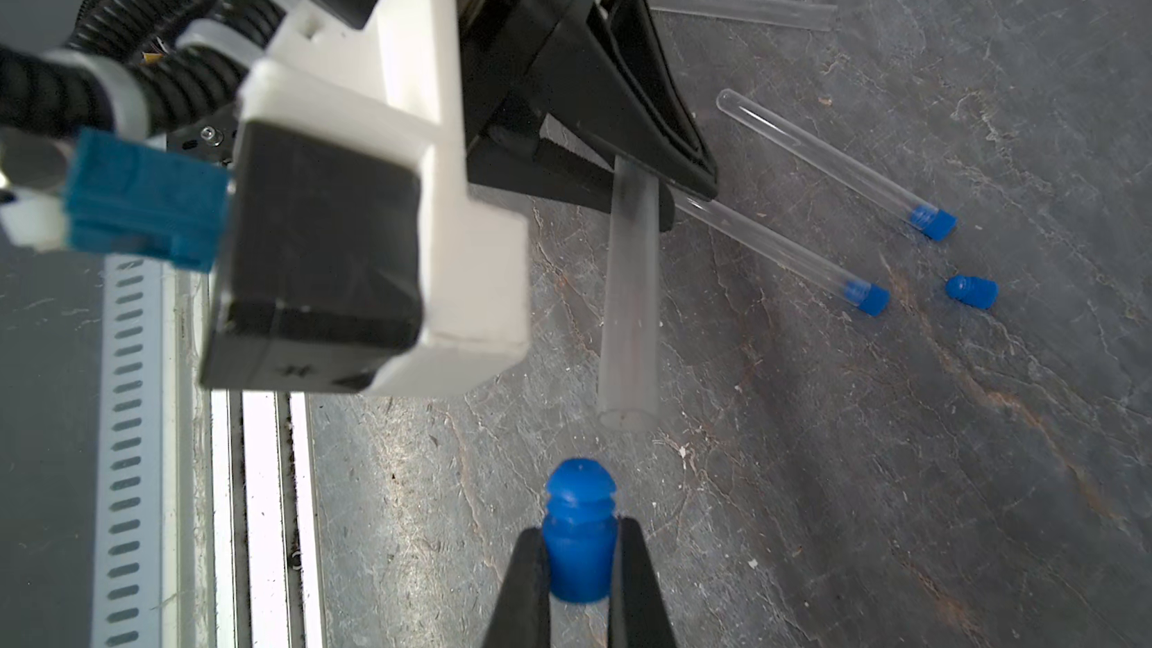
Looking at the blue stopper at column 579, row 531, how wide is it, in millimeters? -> 15 millimetres
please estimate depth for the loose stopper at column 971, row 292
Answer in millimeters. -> 278 millimetres
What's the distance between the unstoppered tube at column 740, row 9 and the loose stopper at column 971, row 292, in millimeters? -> 237 millimetres
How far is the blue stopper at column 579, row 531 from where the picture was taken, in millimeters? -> 92 millimetres
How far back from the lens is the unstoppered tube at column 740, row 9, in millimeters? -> 346 millimetres
